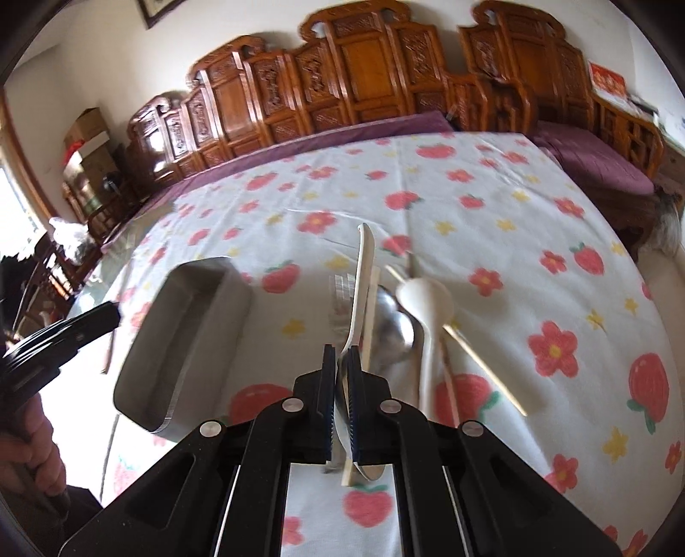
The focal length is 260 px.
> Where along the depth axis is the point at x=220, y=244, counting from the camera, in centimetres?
It's 41 cm away.
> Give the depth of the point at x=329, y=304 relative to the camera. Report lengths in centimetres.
That's 27 cm.
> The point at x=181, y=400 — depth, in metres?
Roughly 0.18 m.
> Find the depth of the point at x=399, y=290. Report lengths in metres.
It's about 0.24 m away.
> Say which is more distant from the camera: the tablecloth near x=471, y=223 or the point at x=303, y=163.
The point at x=303, y=163 is more distant.
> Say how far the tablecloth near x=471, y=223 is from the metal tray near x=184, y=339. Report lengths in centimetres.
The distance is about 39 cm.
